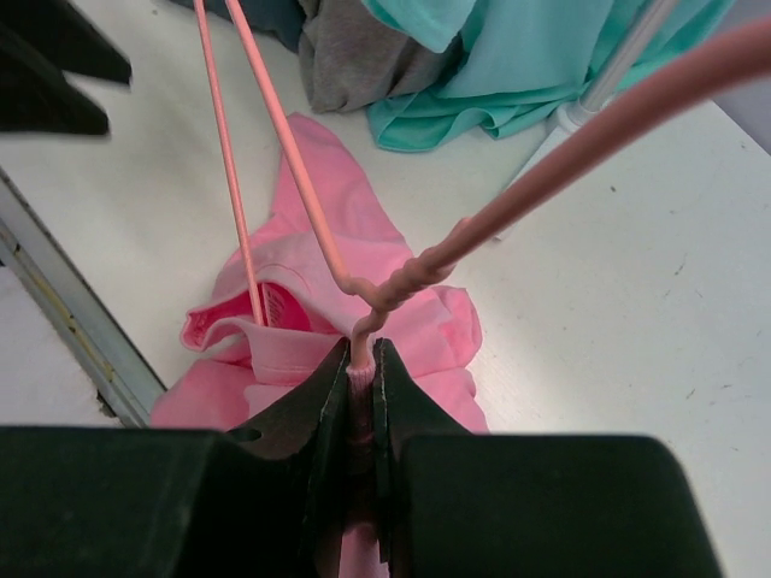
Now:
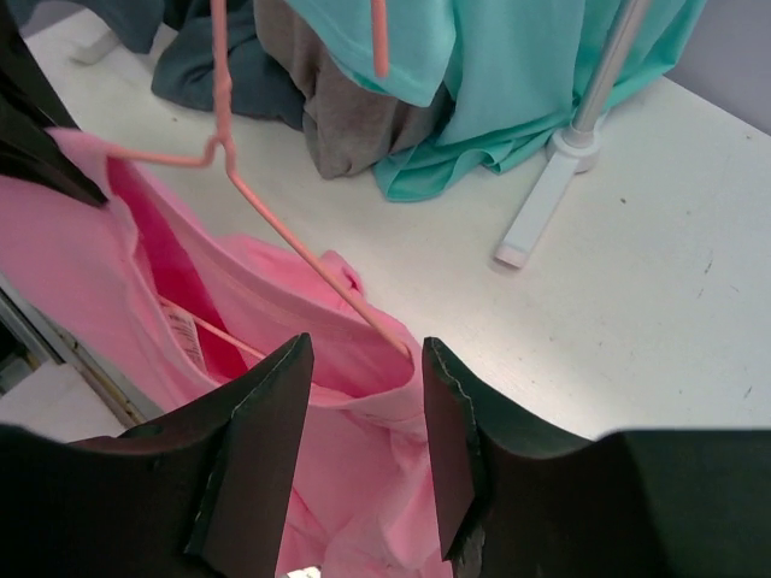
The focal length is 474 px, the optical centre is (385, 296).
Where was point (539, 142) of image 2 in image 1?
[542, 113]
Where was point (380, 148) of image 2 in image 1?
[379, 89]
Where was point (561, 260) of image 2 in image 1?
[542, 239]
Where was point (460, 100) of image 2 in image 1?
[474, 53]
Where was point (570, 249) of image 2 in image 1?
[553, 230]
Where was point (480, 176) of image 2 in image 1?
[476, 137]
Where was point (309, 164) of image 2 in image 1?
[299, 92]
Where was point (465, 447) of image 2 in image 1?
on the gripper
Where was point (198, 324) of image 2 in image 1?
moved
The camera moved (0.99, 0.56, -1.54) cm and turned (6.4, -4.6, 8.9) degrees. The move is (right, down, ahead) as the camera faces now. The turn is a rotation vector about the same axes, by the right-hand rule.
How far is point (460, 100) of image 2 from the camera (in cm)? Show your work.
In image 1: (474, 53)
Lens distortion: small
Corrected for the turn = (474, 53) rotated by (-6.4, 4.6, -8.9) degrees = (475, 100)
Shift in x = 475 - 460 = 15 px
Pixels from centre = 475 - 385 = 90 px
Depth = (focal length · move right - pixels from centre · move ahead) / shift = (474 · 0.99 - 90 · (-1.54)) / 15 = (469.26 - (-138.6)) / 15 = 607.86 / 15 = 40.5 cm
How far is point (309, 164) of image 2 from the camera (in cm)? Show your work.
In image 1: (299, 92)
Lens distortion: small
Corrected for the turn = (299, 92) rotated by (-6.4, 4.6, -8.9) degrees = (315, 166)
Shift in x = 315 - 309 = 6 px, too small to triangulate
Depth by eye ≈ 53.6 cm
